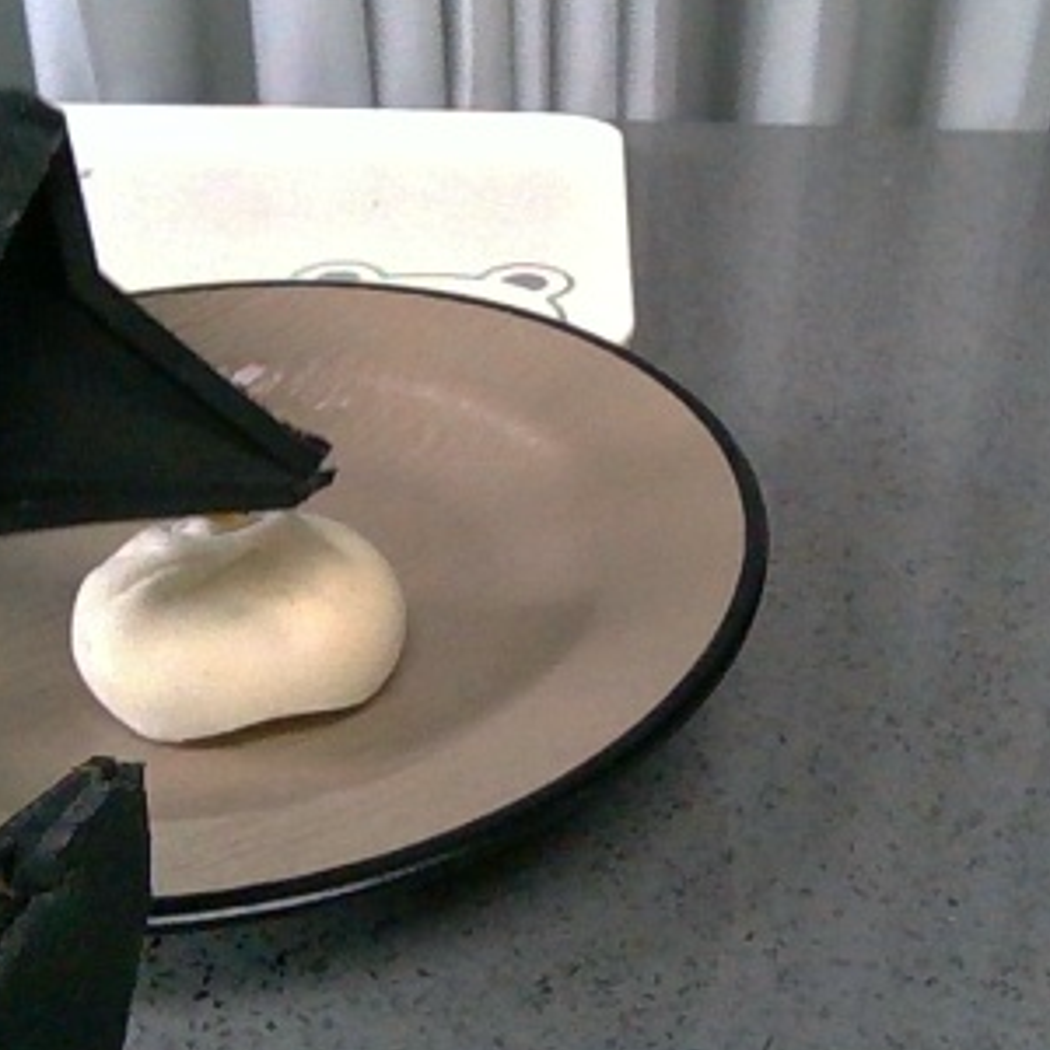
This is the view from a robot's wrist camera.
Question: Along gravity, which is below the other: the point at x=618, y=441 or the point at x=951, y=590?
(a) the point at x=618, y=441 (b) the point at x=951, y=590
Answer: b

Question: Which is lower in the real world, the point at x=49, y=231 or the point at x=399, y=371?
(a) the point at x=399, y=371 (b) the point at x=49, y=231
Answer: a

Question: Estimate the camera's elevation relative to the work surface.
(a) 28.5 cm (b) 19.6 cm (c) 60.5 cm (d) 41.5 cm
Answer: b

